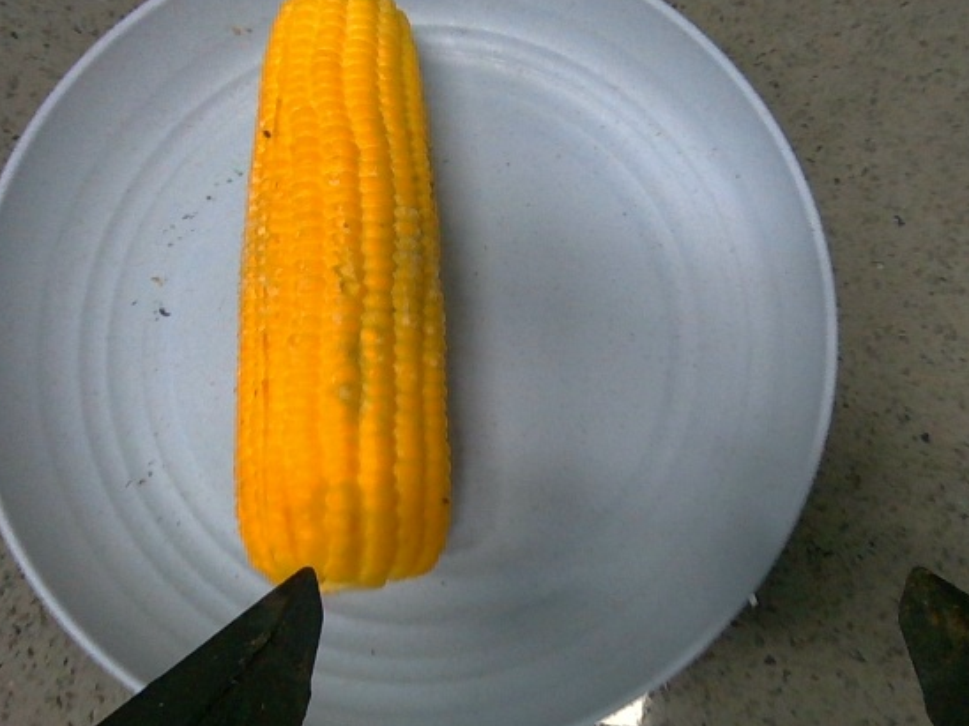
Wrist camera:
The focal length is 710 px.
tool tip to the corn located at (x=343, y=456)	74 mm
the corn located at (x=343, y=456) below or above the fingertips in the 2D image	above
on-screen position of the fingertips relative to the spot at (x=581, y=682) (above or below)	above
